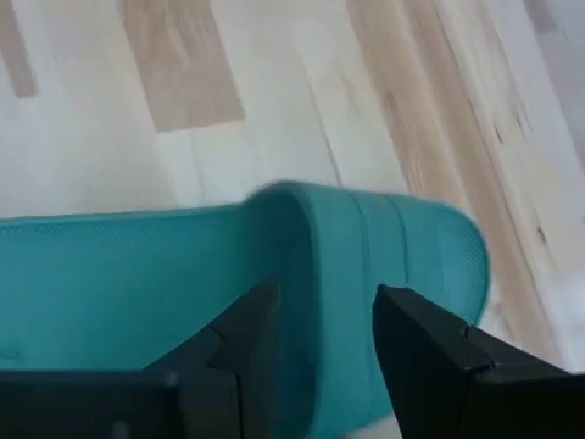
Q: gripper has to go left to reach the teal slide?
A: Yes.
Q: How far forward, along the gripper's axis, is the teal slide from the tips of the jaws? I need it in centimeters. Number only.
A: 3.0
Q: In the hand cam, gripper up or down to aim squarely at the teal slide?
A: down
